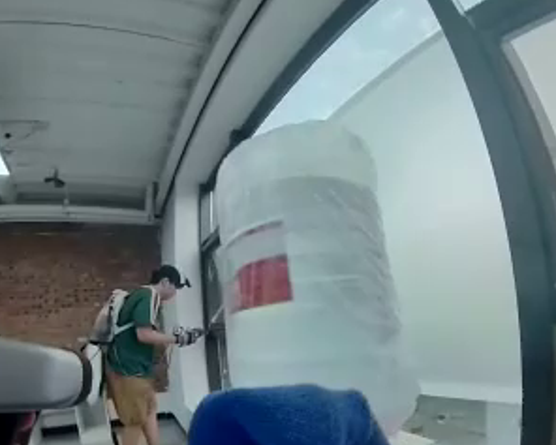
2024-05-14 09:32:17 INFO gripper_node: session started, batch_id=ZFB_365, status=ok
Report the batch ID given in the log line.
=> The batch ID is ZFB_365.
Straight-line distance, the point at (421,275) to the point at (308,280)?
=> 28.3 in
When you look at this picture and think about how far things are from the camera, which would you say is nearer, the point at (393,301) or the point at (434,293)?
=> The point at (393,301)
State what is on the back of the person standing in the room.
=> A backpack is on the person's back.
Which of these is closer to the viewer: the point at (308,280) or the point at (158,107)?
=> The point at (308,280)
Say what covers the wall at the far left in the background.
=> The wall at the far left in the background is covered in brick.
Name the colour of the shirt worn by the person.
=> The person's shirt is green.
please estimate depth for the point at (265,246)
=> 13.6 in
